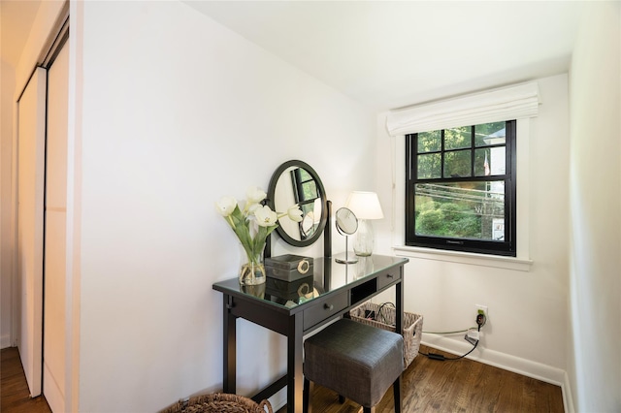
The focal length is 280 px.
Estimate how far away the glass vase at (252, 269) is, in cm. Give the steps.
Endpoints: (258, 256), (258, 284)
Actual size ≈ 14.2 cm
Apparent size = 284 - 256 = 28 px
Distance = focal length × actual size / apparent size = 280 × 14.2 / 28 = 142.0 cm
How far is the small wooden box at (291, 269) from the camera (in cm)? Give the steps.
Endpoints: (264, 268), (313, 268)
Actual size ≈ 26.2 cm
Apparent size = 313 - 264 = 49 px
Distance = focal length × actual size / apparent size = 280 × 26.2 / 49 = 149.7 cm
